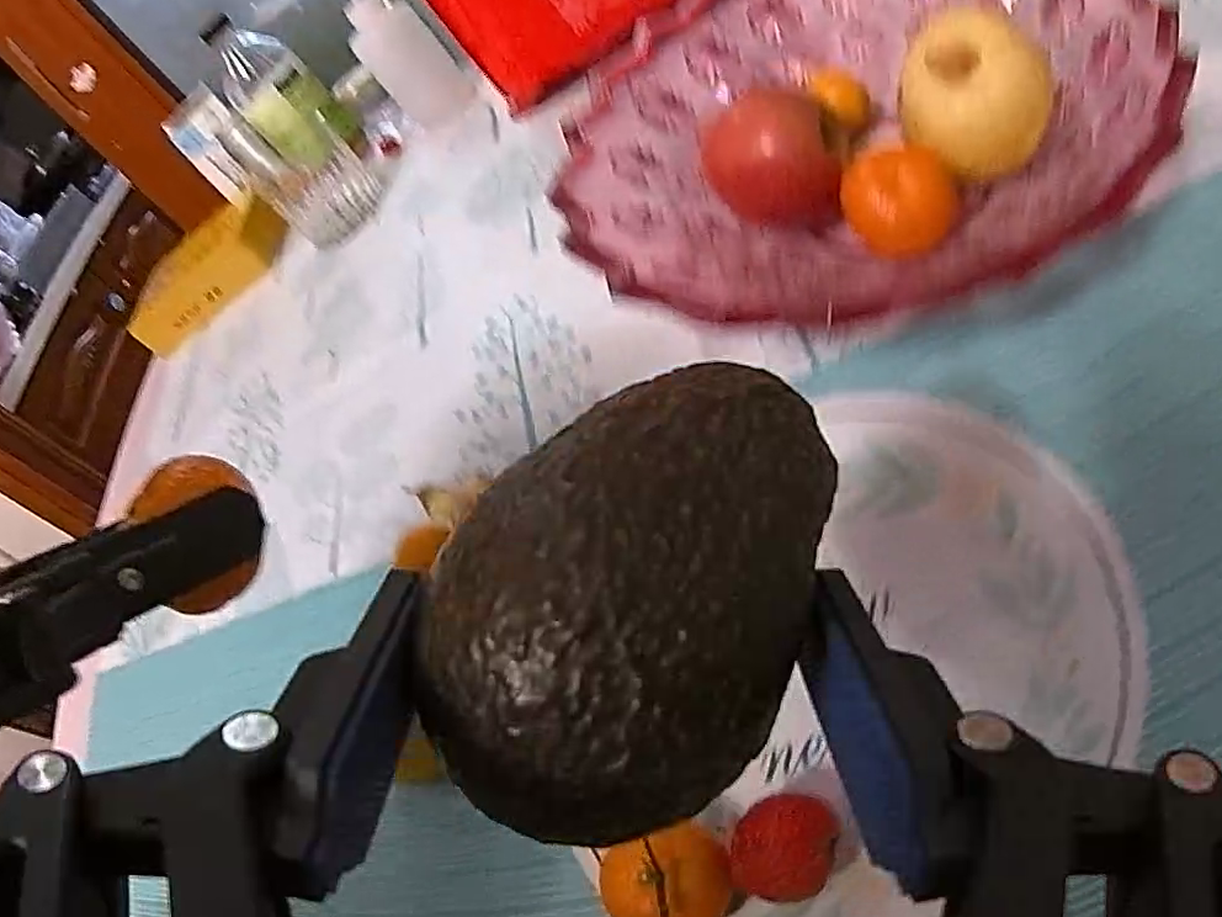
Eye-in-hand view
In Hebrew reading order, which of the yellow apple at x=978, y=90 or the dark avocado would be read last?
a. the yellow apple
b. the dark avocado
b

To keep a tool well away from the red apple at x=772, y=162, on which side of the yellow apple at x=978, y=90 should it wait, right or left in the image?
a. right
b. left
a

